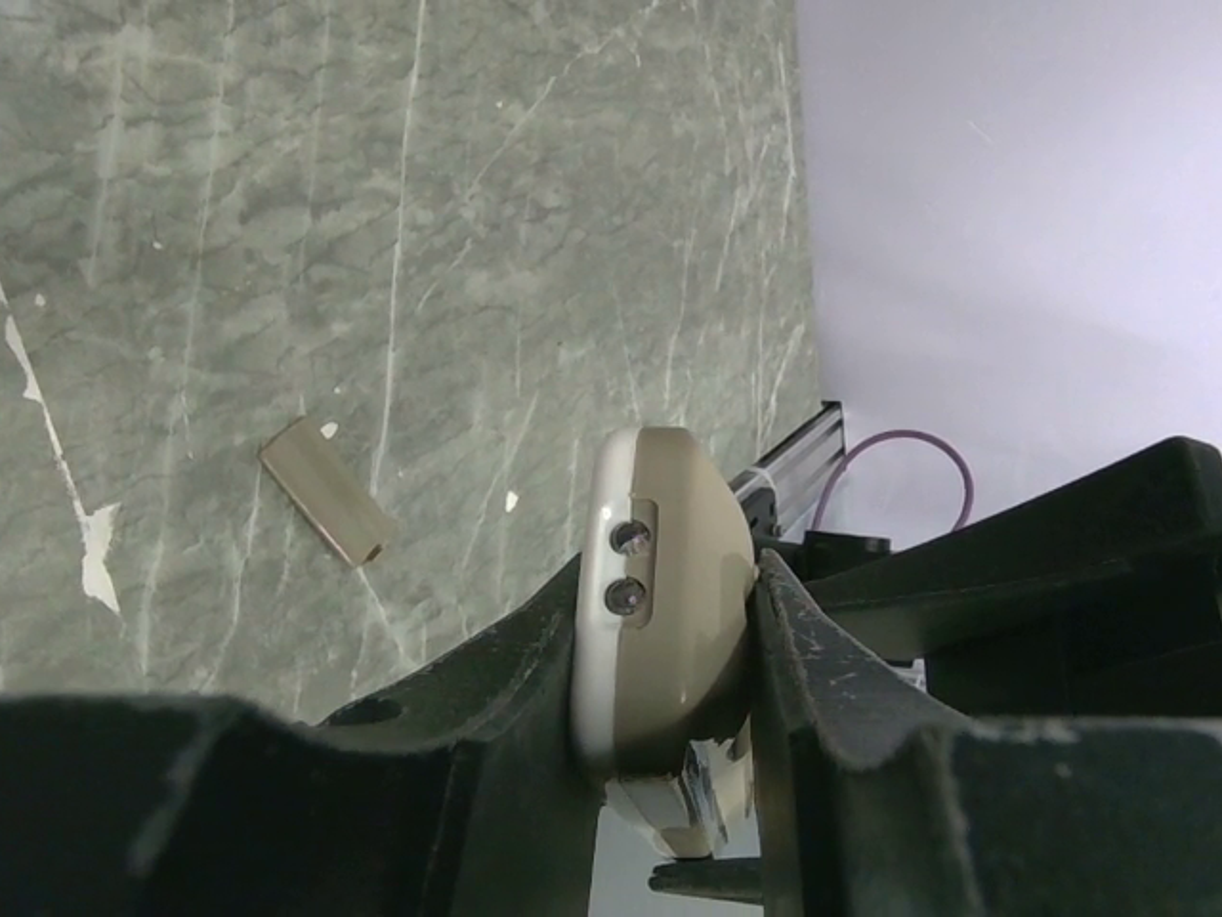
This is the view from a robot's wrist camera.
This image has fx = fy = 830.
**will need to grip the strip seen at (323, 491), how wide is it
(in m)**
0.022 meters

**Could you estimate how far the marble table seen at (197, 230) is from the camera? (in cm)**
25.7 centimeters

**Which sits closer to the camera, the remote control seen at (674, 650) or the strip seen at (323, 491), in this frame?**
The remote control

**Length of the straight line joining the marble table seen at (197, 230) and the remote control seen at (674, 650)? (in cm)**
24.1 centimeters

